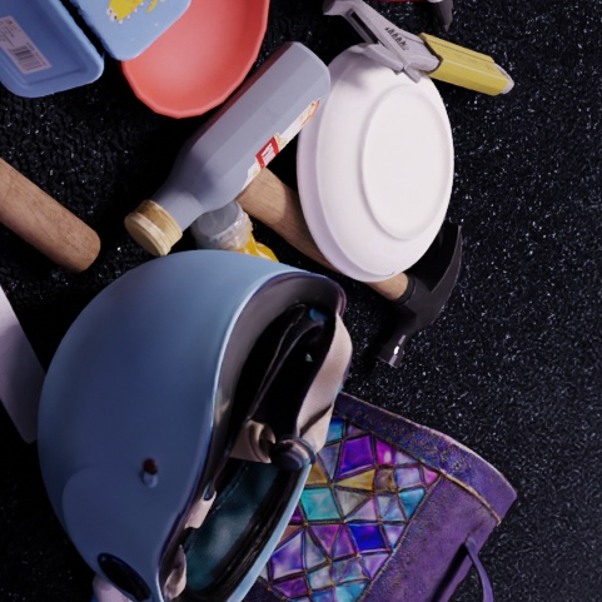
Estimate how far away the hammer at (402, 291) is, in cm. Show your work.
Edge pixels: (265, 169), (416, 334)
Physical size across the view ≈ 17.9 cm
Size in pixels = √((416 − 265)² + (334 − 169)²) = 224 px
Focal length ≈ 1150 px
Distance = focal length × physical size / size in pixels = 1150 × 17.9 / 224 = 91.9 cm
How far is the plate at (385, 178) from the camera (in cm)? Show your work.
Edge pixels: (363, 45), (363, 281)
Physical size across the view ≈ 17.9 cm
Size in pixels = 281 − 45 = 236 px
Distance = focal length × physical size / size in pixels = 1150 × 17.9 / 236 = 87.2 cm
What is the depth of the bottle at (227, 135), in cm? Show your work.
Edge pixels: (317, 56), (141, 246)
Physical size across the view ≈ 17.0 cm
Size in pixels = √((317 − 141)² + (246 − 56)²) = 259 px
Distance = focal length × physical size / size in pixels = 1150 × 17.0 / 259 = 75.5 cm
